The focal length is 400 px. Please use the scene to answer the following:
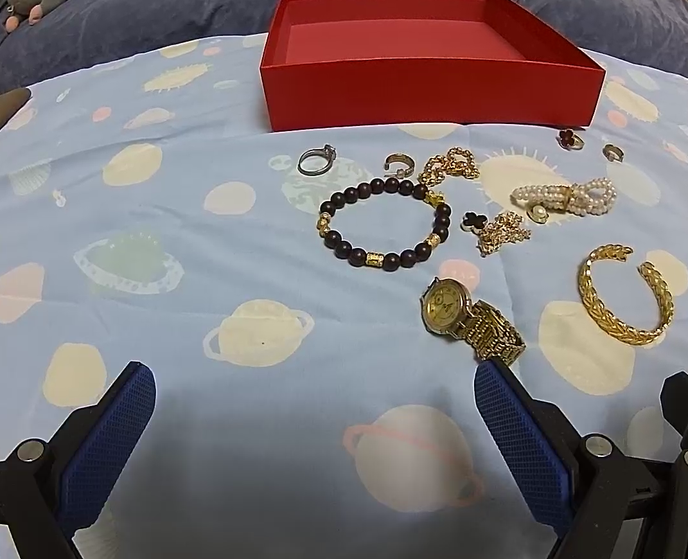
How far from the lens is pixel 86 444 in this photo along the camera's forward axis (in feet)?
0.226

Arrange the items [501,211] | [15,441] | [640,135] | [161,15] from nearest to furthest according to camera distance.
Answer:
[15,441] < [501,211] < [640,135] < [161,15]

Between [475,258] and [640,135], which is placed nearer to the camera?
[475,258]

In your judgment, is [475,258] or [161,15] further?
[161,15]

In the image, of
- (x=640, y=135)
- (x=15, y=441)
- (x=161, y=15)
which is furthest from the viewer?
(x=161, y=15)

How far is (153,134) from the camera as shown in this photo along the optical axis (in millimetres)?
254

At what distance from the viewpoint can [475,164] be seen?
0.228m

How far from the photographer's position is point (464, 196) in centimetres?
21.1

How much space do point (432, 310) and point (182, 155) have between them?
187 millimetres

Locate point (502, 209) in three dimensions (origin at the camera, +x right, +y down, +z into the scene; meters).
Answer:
(0.087, -0.038, 0.205)

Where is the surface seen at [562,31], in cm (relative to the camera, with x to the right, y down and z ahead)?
(50.7, -54.5, 67.0)

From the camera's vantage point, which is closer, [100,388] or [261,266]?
[100,388]

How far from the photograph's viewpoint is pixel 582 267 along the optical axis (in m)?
0.179

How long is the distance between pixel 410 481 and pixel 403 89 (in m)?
0.213

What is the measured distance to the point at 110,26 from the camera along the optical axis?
25.83 inches

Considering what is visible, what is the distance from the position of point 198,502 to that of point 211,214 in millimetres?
145

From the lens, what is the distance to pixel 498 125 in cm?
24.7

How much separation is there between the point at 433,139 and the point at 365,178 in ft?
0.194

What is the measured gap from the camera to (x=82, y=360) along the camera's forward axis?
0.151m

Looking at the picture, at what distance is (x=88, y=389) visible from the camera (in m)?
0.143

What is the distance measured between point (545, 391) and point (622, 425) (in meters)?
0.042

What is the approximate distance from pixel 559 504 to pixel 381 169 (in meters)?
0.197

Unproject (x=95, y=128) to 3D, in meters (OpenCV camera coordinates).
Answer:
(-0.208, -0.125, 0.269)
